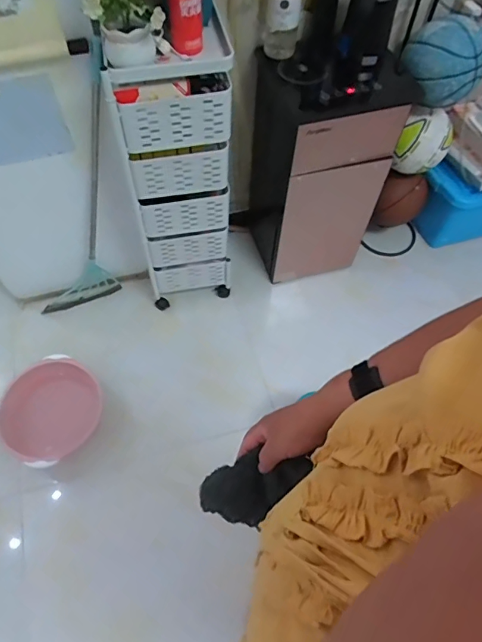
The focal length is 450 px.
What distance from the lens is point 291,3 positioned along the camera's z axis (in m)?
1.181

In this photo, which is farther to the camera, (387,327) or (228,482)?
(387,327)

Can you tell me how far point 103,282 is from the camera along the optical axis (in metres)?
1.737

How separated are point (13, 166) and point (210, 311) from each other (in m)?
0.836

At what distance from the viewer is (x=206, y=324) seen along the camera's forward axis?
1.727 m

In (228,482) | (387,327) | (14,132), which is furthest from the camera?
(387,327)

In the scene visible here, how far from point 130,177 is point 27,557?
1154 millimetres

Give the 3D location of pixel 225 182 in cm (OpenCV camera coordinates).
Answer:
(-4.4, -39.2, 127.1)

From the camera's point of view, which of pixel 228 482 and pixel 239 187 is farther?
pixel 239 187

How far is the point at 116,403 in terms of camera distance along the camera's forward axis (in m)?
1.489

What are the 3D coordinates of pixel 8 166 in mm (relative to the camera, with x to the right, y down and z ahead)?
(-638, -425, 1200)

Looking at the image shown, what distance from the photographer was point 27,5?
2.914 feet

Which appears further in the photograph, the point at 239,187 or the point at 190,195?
the point at 239,187

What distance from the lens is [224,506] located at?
589 mm

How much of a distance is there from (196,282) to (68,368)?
54.3 centimetres

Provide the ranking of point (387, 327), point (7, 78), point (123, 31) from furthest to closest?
point (387, 327)
point (7, 78)
point (123, 31)

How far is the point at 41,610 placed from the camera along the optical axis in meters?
1.306

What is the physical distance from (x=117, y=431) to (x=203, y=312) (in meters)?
0.547

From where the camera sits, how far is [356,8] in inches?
48.30

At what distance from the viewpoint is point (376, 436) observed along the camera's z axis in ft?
0.921

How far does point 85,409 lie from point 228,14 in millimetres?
1262

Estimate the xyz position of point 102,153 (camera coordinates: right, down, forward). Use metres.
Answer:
(-0.396, -0.478, 1.255)

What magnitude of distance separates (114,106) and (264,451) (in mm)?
829
